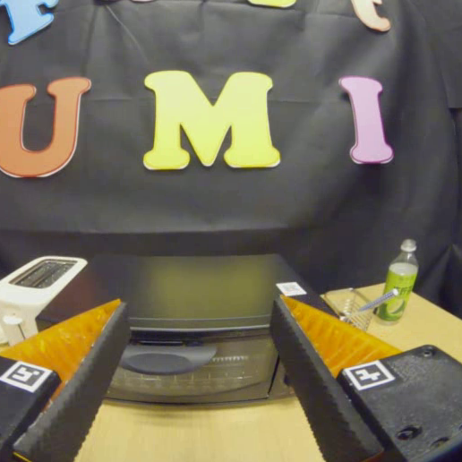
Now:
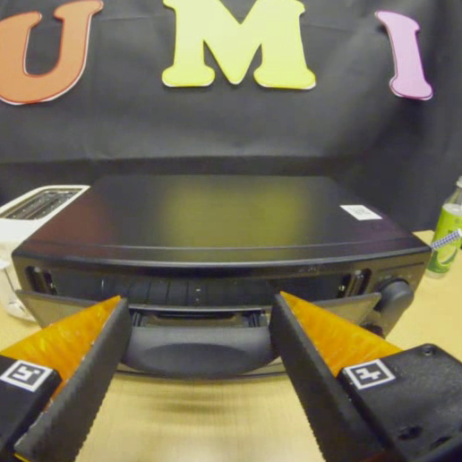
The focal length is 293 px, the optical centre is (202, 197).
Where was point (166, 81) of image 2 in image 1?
[147, 164]
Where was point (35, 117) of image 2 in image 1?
[32, 191]
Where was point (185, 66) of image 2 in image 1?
[164, 150]
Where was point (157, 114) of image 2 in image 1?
[139, 193]
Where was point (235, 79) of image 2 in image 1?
[208, 161]
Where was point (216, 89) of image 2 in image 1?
[190, 171]
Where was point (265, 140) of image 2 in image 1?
[233, 215]
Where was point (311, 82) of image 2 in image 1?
[275, 160]
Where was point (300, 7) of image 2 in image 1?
[268, 82]
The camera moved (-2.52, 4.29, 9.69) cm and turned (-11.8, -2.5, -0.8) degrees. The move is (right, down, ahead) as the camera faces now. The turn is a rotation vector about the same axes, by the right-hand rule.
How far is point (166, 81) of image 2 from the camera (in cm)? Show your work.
In image 1: (147, 164)
Lens distortion: too large to triangulate
Depth by eye ≈ 57.1 cm
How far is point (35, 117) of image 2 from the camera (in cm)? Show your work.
In image 1: (32, 191)
Lens distortion: too large to triangulate
Depth by eye ≈ 56.1 cm
